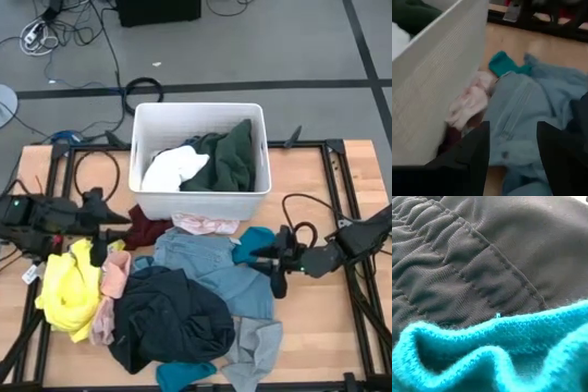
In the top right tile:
how far past the bin wall at column 415, row 103 is the pink garment at column 467, row 103, depth-wise
Answer: 135 millimeters
From the camera, how far is pixel column 531, row 44?
Answer: 589 millimeters
nearer the camera? pixel column 547, row 157 or the denim at column 518, row 109
Answer: pixel column 547, row 157
Depth ordering question: pixel column 563, row 84 in front of pixel column 446, row 12 relative to the camera?
Answer: no
